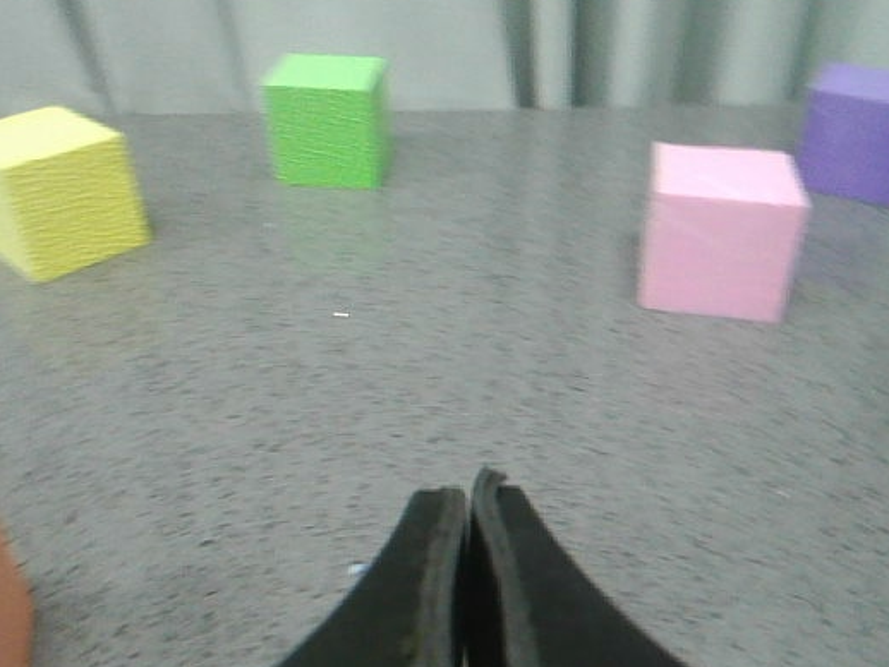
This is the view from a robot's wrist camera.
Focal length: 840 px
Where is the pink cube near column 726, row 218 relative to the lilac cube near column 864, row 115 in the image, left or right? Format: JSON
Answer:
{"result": "left"}
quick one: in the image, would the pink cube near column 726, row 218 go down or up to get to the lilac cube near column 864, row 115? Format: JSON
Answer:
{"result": "up"}
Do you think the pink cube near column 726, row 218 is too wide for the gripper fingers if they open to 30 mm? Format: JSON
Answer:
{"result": true}
